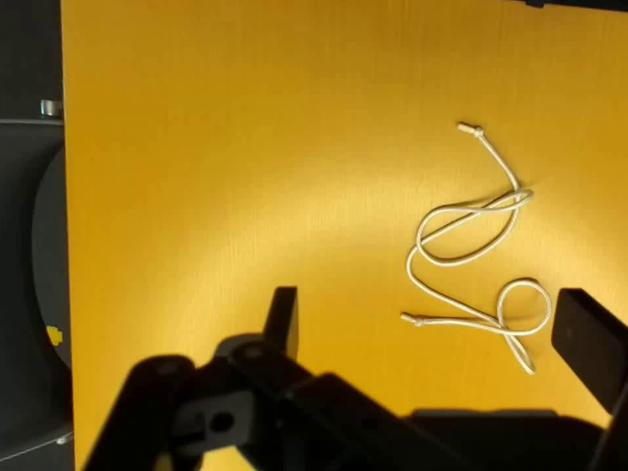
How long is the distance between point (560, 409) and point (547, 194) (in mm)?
289

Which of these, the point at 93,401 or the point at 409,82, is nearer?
the point at 409,82

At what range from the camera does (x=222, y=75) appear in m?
0.585

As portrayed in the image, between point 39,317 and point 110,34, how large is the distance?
0.483m

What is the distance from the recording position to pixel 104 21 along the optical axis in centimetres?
59.7

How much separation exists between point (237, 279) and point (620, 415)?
1.945 feet

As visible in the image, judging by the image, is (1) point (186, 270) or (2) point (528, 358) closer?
(2) point (528, 358)

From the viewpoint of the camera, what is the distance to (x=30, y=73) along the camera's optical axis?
159.5 cm

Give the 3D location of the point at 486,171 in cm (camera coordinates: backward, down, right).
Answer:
(-55.2, -7.5, 20.2)

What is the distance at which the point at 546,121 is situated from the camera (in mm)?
524

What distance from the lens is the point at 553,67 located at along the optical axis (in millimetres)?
509

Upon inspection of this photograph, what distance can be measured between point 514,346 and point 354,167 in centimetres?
30.6

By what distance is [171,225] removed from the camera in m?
0.652

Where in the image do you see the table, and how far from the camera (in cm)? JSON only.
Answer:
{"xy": [243, 163], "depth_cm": 61.0}

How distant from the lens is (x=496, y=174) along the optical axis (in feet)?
1.807

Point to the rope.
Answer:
[454, 263]

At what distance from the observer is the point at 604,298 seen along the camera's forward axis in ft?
1.846

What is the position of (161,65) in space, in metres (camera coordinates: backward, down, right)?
(-0.597, -0.208, -0.185)

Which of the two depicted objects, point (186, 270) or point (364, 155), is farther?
point (186, 270)
